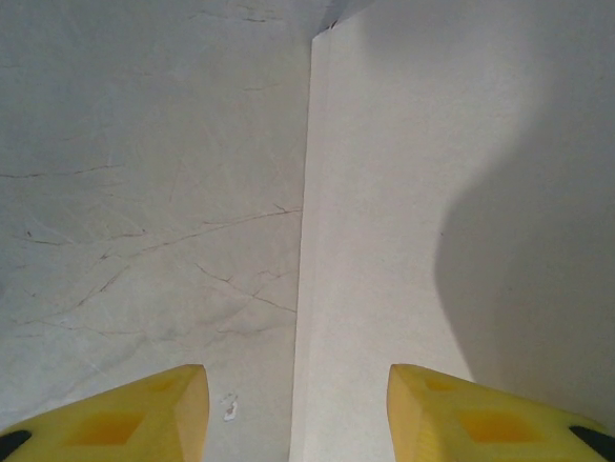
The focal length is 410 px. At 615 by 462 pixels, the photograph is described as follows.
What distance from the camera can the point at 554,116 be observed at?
0.07 metres

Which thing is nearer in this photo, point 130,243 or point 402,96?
point 402,96

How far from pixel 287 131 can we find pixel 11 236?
0.11 metres

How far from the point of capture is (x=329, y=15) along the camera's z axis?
18.3 cm

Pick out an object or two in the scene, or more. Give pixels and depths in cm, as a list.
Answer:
- wall [437,186]: 9.7 cm

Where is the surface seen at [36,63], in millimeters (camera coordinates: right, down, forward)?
(-89, -55, 131)

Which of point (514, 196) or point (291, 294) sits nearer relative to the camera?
point (514, 196)

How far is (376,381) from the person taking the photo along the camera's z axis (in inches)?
4.83

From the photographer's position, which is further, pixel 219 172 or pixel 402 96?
pixel 219 172

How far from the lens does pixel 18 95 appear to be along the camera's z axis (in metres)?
0.13

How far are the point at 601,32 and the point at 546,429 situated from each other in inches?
2.43

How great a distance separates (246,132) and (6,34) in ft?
0.28

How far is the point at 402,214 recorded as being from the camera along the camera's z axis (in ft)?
0.36

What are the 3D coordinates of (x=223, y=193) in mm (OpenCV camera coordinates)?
(-35, -16, 169)

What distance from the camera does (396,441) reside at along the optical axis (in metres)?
0.09

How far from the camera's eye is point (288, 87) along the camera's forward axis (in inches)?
7.01

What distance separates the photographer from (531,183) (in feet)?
0.25

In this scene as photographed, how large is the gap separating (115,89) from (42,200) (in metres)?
0.05
